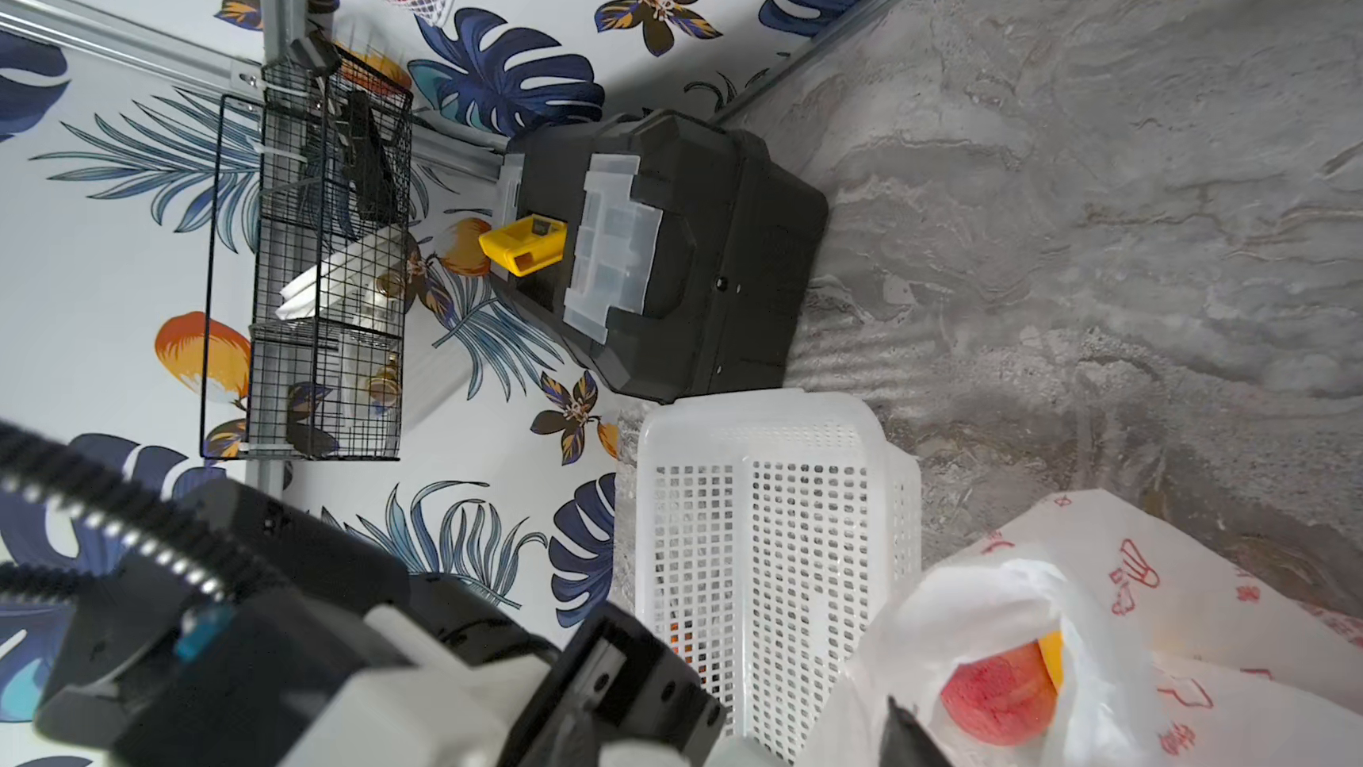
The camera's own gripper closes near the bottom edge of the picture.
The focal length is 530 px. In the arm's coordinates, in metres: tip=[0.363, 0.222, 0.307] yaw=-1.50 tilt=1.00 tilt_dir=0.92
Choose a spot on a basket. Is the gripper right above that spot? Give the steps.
Basket: at (774, 492)
Where the gripper would land: (1156, 592)
Error right in the picture ≈ -0.285 m
Error up in the picture ≈ 0.055 m
Picture right, in the arm's axes = (cos(yaw), sin(yaw)) = (cos(-1.50), sin(-1.50)) = (0.071, -0.997)
Picture up, in the arm's axes = (-sin(yaw), cos(yaw)) = (0.997, 0.071)
Move = error right × picture right + error up × picture up = -0.285 × (0.071, -0.997) + 0.055 × (0.997, 0.071) = (0.035, 0.288) m
Target = tip + move = (0.363, 0.222) + (0.035, 0.288) = (0.398, 0.510) m
Length of the move = √(0.035² + 0.288²) = 0.290 m
Lined up (within 0.02 m)? 0.290 ≥ 0.02, so no
